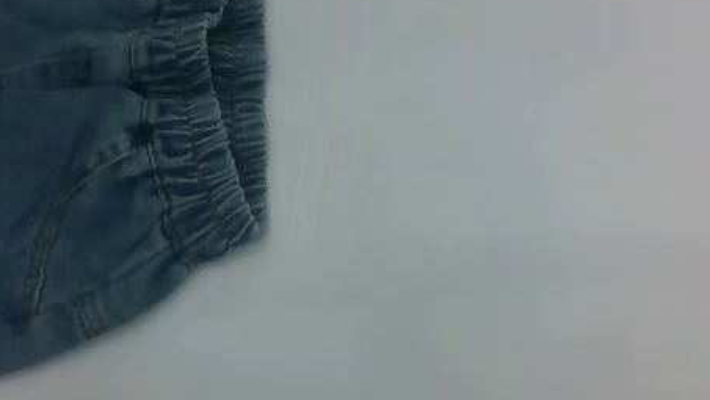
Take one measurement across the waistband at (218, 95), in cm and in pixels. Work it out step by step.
Actual span ≈ 6.8 cm
Endpoints: (144, 95), (264, 95)
Span in the image = 264 − 144 = 120 px
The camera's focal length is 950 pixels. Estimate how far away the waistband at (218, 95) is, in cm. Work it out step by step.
Distance from the camera = focal length × actual span ÷ span in the image = 950 × 6.8 ÷ 120 = 53.8 cm
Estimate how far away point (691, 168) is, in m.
0.482
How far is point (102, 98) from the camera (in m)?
0.538
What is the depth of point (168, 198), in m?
0.500
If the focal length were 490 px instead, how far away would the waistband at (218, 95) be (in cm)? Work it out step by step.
Distance from the camera = focal length × actual span ÷ span in the image = 490 × 6.8 ÷ 120 = 27.8 cm
